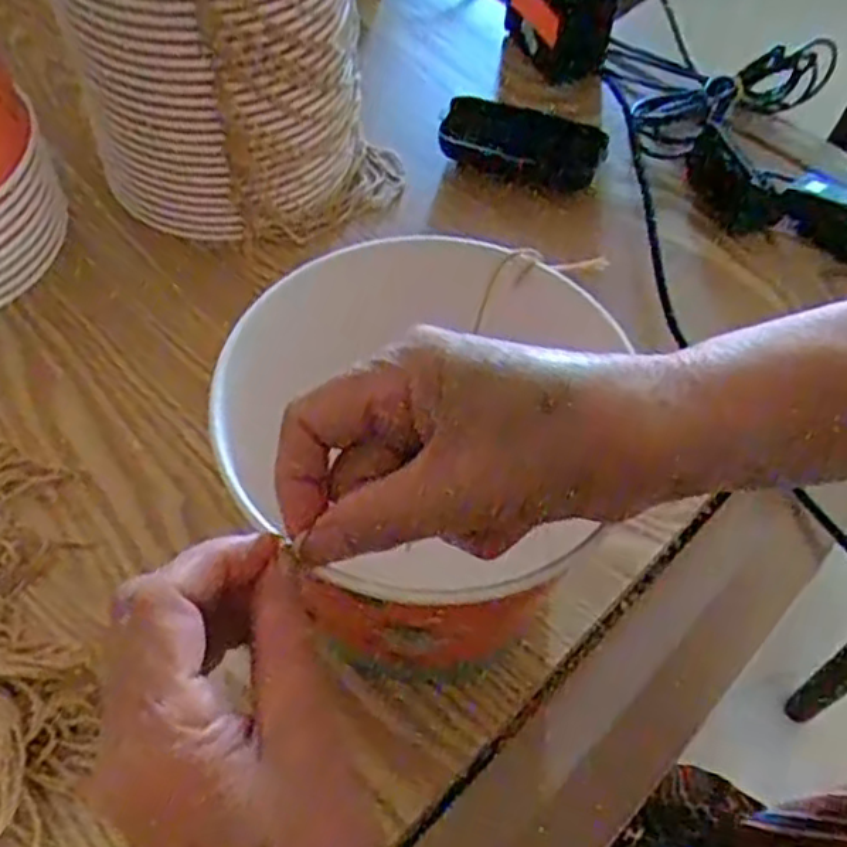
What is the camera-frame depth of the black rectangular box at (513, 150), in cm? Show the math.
Edges: (439, 126), (600, 163)
Physical span parallel to the image plane ≈ 11.0 cm
Span in pixels = √((600 − 439)² + (163 − 126)²) = 165 px
Focal length ≈ 890 px
Depth = focal length × physical span ÷ span in pixels = 890 × 11.0 ÷ 165 = 59.3 cm
